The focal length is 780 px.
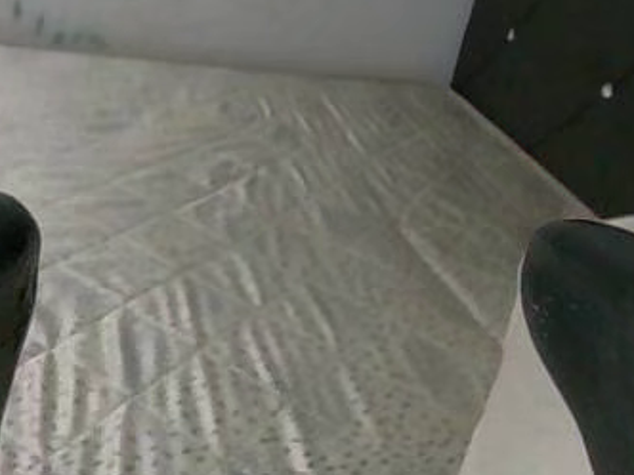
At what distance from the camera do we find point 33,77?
3.682 feet

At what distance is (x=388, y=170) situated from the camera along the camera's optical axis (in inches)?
43.49

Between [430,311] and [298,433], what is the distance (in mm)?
252

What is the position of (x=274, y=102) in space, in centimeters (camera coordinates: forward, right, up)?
(122.9, -6.9, 21.7)

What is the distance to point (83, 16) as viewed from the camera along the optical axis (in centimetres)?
125.1

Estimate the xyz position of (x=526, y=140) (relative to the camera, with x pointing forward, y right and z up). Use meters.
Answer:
(1.262, 0.329, 0.156)

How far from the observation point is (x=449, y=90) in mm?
1443

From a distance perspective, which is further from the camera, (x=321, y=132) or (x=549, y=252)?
(x=321, y=132)

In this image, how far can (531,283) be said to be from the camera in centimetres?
10.7

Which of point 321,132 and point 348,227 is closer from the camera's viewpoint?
point 348,227

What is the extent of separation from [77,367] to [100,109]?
21.20 inches

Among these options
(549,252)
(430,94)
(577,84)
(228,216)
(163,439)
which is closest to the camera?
(549,252)

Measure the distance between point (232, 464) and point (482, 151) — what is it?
77.8 cm

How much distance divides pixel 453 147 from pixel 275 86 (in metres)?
0.307

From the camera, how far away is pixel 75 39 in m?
1.267

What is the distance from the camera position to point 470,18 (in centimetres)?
140.8

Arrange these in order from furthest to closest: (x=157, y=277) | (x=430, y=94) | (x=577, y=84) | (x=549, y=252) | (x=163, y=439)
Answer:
(x=430, y=94) > (x=577, y=84) > (x=157, y=277) > (x=163, y=439) > (x=549, y=252)

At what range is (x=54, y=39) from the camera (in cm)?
125.8

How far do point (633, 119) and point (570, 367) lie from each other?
105.6 cm

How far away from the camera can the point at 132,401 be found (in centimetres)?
62.1

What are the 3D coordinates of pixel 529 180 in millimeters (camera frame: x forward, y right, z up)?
(1175, 310, 86)

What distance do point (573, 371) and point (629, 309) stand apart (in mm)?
15

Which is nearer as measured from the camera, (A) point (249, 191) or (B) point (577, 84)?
(A) point (249, 191)
